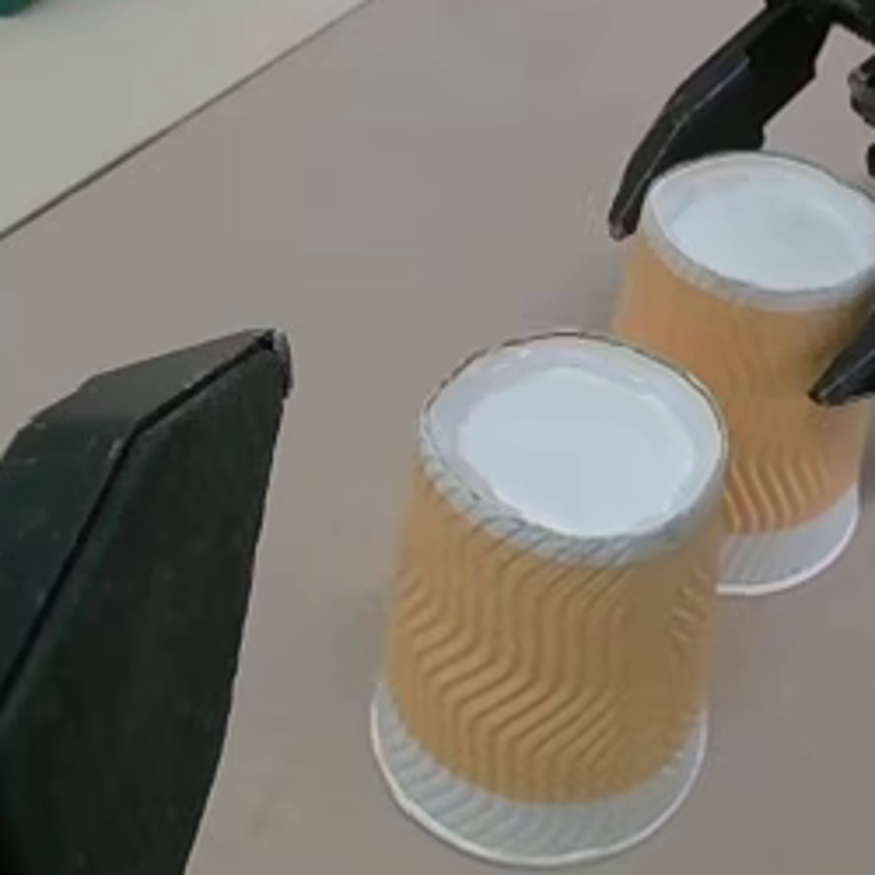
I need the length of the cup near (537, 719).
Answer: 4.0 inches
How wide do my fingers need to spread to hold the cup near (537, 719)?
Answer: 2.2 inches
